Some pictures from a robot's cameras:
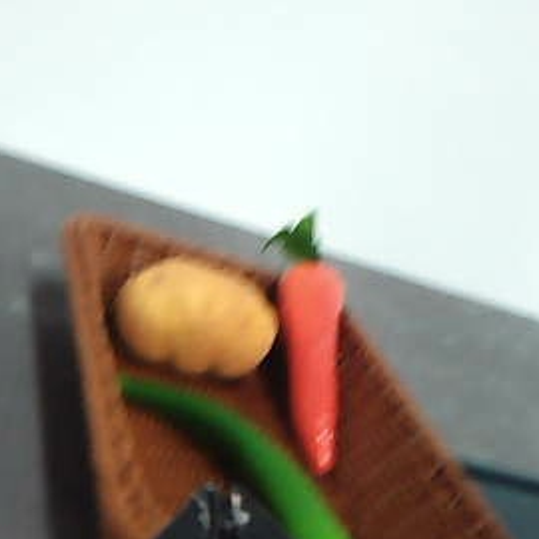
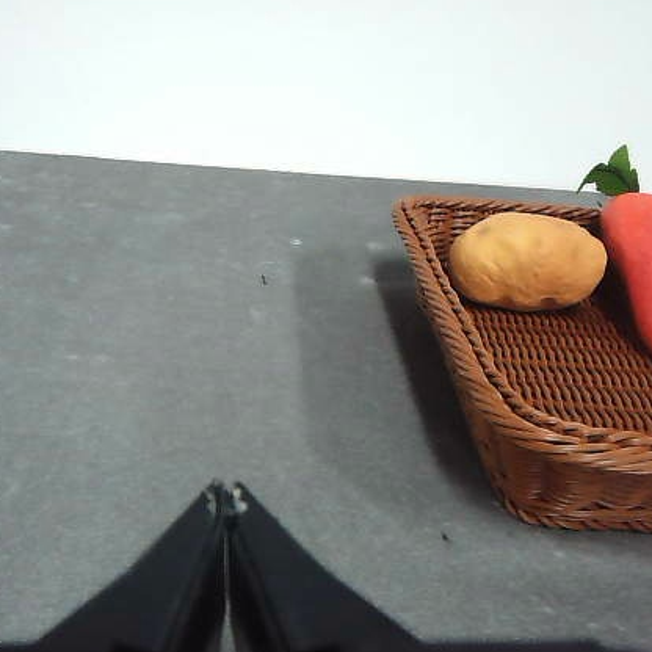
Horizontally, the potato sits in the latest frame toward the right.
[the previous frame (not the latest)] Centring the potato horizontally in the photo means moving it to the right.
